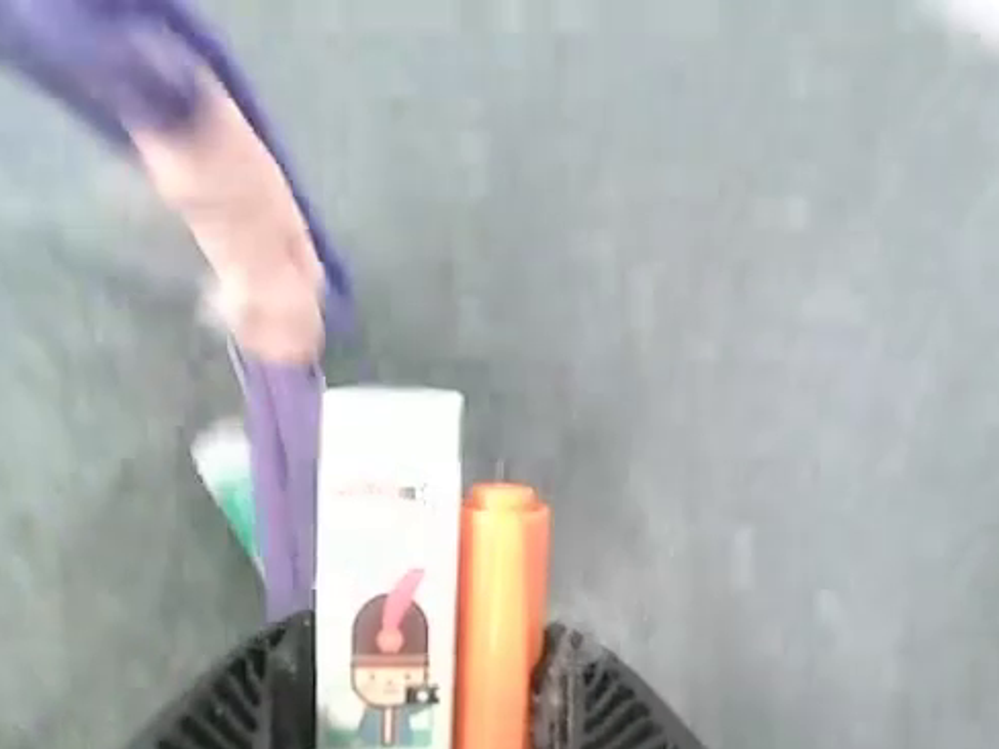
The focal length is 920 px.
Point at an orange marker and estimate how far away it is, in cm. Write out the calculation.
Position in the image: (504, 516)
Edge pixels: (454, 731), (529, 734)
Apparent span = √((529 - 454)² + (734 - 731)²) = 75 px
Physical span ≈ 1.0 cm
Depth = focal length × physical span / apparent span = 920 × 1.0 / 75 = 12.3 cm
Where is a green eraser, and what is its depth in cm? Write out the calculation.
Position in the image: (389, 441)
Edge pixels: (317, 636), (454, 641)
Apparent span = √((454 - 317)² + (641 - 636)²) = 137 px
Physical span ≈ 1.8 cm
Depth = focal length × physical span / apparent span = 920 × 1.8 / 137 = 12.1 cm
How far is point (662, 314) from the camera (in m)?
0.329
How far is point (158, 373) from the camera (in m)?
0.307
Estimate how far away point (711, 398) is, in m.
0.317
